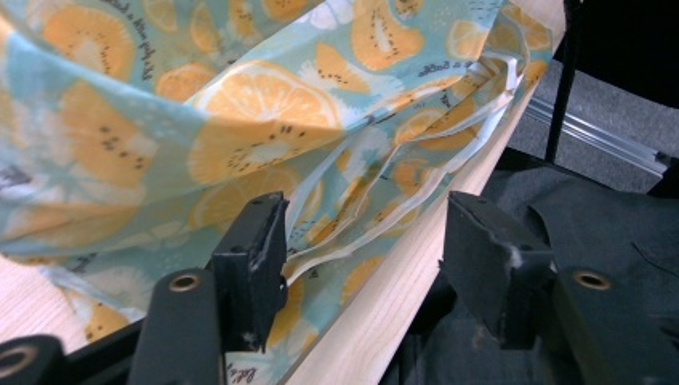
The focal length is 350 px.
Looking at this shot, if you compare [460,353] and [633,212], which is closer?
[460,353]

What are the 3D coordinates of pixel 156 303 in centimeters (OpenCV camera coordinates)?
(-3.3, 2.0, 6.2)

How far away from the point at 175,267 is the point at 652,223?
334mm

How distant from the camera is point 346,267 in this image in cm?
17.5

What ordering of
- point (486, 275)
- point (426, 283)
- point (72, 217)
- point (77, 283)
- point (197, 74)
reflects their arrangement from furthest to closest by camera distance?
1. point (197, 74)
2. point (426, 283)
3. point (77, 283)
4. point (72, 217)
5. point (486, 275)

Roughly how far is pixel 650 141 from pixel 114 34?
1723 mm

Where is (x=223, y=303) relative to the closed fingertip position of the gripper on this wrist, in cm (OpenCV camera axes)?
(-3.4, 1.6, -4.1)

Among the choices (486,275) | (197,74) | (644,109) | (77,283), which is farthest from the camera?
(644,109)

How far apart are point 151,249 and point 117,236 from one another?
0.097 ft

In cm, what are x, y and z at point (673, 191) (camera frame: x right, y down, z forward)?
(31.9, -0.1, 33.0)

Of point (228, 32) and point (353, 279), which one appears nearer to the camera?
point (353, 279)

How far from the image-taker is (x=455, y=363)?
0.204 metres

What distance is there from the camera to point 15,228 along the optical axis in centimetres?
10.3

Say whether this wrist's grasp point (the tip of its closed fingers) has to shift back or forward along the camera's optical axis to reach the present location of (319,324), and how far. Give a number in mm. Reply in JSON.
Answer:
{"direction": "forward", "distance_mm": 47}

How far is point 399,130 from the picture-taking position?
20.5 centimetres

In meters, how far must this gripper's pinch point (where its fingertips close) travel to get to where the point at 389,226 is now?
0.077

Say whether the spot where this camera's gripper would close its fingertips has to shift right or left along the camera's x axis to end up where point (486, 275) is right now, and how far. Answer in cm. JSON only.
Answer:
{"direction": "right", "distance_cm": 2.4}

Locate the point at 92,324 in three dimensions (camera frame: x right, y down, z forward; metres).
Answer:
(-0.107, 0.057, 0.148)

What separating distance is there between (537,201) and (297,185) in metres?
0.231

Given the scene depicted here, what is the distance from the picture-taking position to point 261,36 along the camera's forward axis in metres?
0.241

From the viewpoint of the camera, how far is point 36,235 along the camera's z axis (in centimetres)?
10.9

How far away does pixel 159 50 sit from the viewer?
19.7cm

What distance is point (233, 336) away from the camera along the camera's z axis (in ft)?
0.249

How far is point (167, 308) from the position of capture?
6.1 cm

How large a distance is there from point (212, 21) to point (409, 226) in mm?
175

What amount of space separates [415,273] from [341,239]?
0.140ft
